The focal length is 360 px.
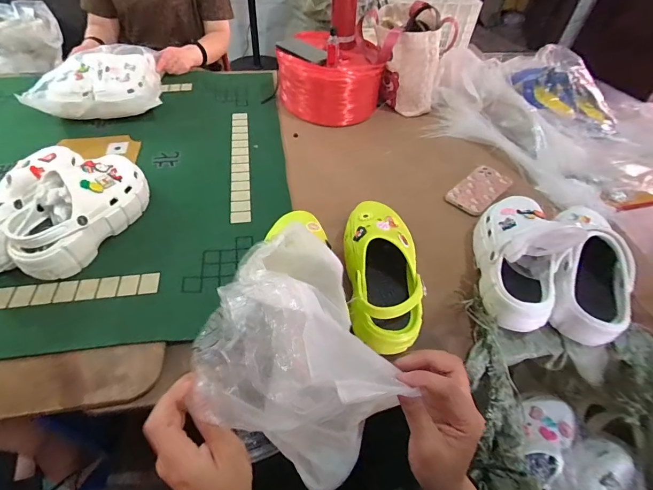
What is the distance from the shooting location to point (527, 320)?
0.512 m

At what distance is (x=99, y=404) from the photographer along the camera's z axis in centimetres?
45.5

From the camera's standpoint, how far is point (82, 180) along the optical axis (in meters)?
0.570

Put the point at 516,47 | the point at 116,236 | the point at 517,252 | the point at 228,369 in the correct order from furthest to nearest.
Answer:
the point at 516,47, the point at 116,236, the point at 517,252, the point at 228,369

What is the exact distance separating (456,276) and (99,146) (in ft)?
2.601

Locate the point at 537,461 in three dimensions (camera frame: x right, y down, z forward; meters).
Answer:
(0.329, 0.337, 0.554)

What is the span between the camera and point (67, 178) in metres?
0.559

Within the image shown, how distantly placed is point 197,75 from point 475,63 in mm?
739

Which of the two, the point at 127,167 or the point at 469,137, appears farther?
the point at 469,137

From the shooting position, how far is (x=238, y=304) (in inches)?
11.66

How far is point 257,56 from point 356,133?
5.201 feet

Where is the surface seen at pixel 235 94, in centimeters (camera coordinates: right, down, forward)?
(-24.5, -40.3, 95.5)

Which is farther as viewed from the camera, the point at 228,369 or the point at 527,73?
the point at 527,73

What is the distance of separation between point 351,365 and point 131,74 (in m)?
0.868

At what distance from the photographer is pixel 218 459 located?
28.6 cm

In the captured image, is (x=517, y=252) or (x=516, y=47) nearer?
(x=517, y=252)

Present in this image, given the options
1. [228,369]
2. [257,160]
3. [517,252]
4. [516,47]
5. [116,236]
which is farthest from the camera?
[516,47]

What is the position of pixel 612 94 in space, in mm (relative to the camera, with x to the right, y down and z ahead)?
(1532, -804, 1907)

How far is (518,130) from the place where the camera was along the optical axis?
31.33 inches

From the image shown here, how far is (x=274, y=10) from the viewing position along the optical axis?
6.635 ft

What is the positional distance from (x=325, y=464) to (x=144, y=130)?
82.0 centimetres

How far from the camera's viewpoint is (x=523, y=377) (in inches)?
27.38

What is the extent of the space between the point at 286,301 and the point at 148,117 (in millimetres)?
787
